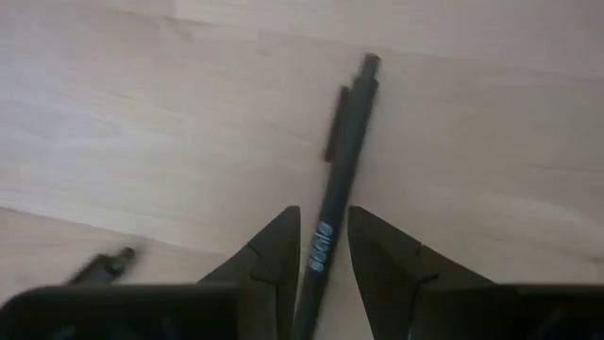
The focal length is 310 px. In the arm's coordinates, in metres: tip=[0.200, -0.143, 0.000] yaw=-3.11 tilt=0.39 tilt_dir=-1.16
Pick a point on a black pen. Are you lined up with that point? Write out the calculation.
Black pen: pixel (341, 161)
Where the gripper would land: (332, 215)
Gap right in the picture ≈ 0.003 m
Gap up in the picture ≈ 0.021 m
Picture right, in the arm's axes = (cos(yaw), sin(yaw)) = (cos(-3.11), sin(-3.11)) = (-1.000, -0.032)
Picture up, in the arm's axes = (-sin(yaw), cos(yaw)) = (0.032, -1.000)
Move = gap right * picture right + gap up * picture up = 0.003 * (-1.000, -0.032) + 0.021 * (0.032, -1.000) = (-0.002, -0.021) m
Goal = tip + move = (0.200, -0.143) + (-0.002, -0.021) = (0.198, -0.164) m
Length of the move = sqrt((-0.002)^2 + (-0.021)^2) = 0.021 m
Lined up (within 0.02 m)? 0.021 >= 0.02, so no
